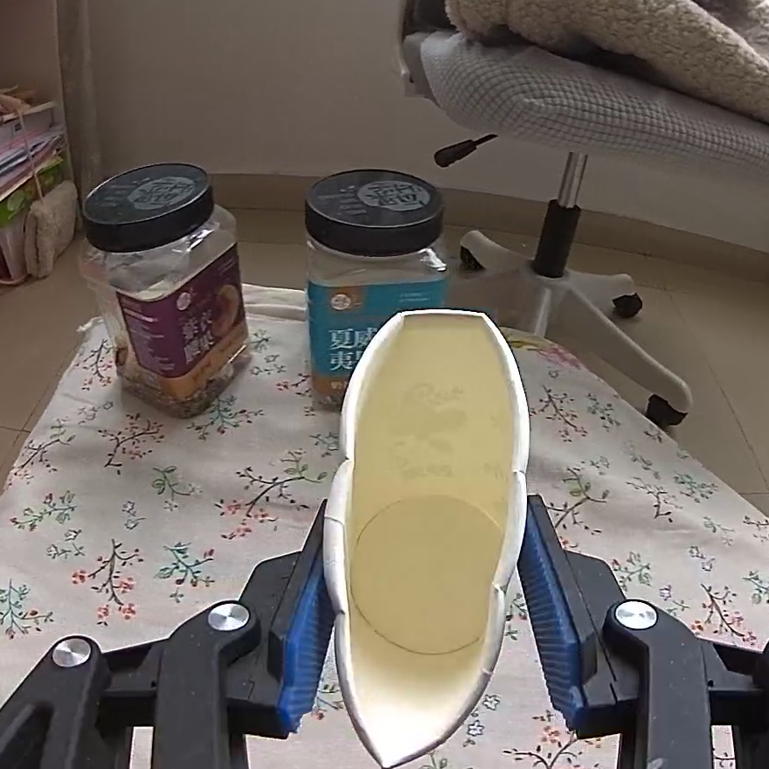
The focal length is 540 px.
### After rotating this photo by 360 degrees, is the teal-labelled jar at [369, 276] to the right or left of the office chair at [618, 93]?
left

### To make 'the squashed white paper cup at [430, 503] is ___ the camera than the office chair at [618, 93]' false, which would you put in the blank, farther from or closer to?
farther from

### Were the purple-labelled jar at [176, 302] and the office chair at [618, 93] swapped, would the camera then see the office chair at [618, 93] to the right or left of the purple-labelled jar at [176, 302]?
left

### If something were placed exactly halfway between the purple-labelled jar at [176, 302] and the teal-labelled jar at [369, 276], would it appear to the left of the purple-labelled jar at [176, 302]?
no

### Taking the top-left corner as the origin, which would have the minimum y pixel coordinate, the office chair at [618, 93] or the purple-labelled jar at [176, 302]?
the office chair

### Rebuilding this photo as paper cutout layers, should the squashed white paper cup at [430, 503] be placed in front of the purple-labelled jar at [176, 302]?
yes

